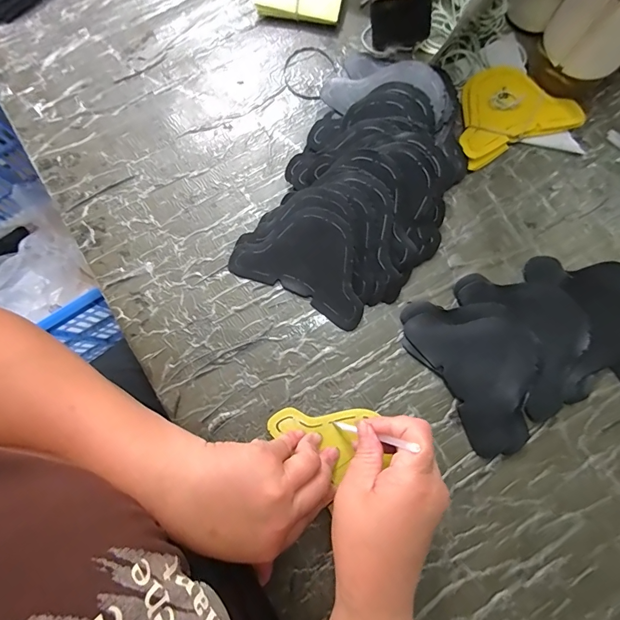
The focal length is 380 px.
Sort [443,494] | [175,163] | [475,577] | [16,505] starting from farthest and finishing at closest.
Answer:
1. [175,163]
2. [475,577]
3. [443,494]
4. [16,505]

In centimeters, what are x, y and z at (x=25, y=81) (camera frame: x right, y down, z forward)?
(-29.4, -23.7, 39.7)

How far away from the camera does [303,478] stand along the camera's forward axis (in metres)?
0.28

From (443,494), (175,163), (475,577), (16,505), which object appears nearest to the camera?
(16,505)

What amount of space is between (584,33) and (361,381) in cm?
36.8

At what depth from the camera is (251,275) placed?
36.7 centimetres

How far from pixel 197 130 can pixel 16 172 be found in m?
0.59

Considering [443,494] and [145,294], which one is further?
[145,294]

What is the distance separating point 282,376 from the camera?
0.35m

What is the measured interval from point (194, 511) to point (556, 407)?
31.5cm

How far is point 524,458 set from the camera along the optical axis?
0.34m

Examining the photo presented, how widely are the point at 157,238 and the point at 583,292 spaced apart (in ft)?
1.33

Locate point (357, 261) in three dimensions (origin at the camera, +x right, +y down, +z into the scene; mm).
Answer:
(44, -45, 356)

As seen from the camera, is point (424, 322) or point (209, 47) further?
point (209, 47)

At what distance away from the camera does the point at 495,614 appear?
315mm

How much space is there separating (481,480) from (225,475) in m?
0.22

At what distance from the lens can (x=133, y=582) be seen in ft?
0.68

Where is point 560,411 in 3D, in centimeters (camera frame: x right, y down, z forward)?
(22.8, 9.3, 34.9)

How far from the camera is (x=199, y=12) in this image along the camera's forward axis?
16.65 inches

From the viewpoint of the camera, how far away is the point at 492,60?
412 millimetres

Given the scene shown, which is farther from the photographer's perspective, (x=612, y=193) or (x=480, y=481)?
(x=612, y=193)

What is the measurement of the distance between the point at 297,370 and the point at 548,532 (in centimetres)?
25.6

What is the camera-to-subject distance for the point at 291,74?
1.349 ft
